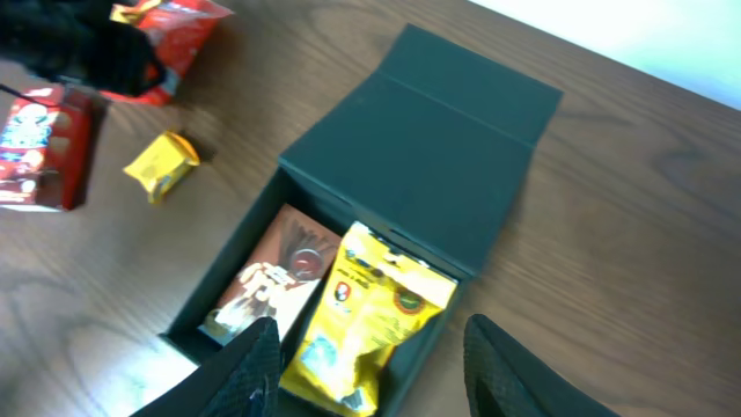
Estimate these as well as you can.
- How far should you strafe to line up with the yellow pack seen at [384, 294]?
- I'd say 15 millimetres right.
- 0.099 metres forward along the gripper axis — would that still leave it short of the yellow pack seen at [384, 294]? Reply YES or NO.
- YES.
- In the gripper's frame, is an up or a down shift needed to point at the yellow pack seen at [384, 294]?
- You'd move down.
